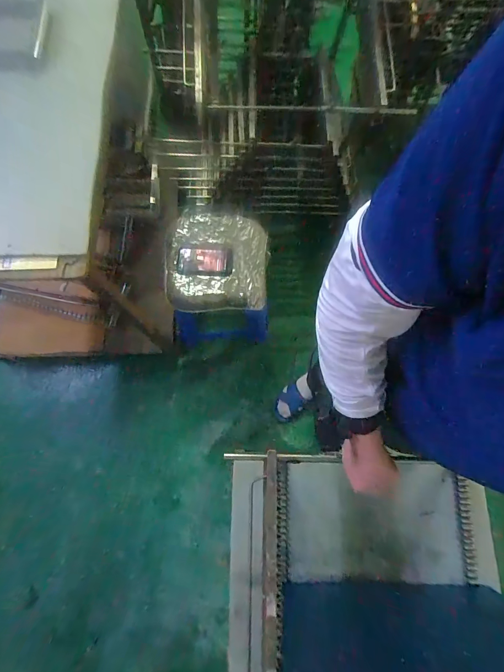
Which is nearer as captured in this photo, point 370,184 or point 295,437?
point 370,184

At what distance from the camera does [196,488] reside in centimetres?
121.5

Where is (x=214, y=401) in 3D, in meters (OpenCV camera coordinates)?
(-0.147, 0.255, 1.258)

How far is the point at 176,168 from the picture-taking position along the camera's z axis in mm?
1085

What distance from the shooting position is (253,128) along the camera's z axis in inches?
37.07

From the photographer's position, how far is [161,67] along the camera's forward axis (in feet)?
3.765

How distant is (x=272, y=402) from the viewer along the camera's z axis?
127.6 cm

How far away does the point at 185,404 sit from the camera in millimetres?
1240

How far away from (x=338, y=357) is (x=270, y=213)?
3.525ft

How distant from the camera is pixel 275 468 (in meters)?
0.562

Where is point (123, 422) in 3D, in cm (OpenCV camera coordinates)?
(-47.6, 31.8, 119.5)

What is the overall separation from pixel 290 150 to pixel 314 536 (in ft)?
3.560

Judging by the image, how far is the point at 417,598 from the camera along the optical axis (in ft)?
2.132

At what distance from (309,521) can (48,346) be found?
106.5cm

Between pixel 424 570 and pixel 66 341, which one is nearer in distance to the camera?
pixel 424 570

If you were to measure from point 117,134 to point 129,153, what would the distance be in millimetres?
79

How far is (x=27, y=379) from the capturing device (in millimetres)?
1186

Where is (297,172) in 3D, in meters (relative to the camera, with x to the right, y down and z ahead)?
(0.156, -0.560, 1.094)

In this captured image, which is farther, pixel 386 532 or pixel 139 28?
pixel 139 28

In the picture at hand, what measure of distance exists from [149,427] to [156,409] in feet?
0.224

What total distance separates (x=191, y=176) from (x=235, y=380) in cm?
76.7
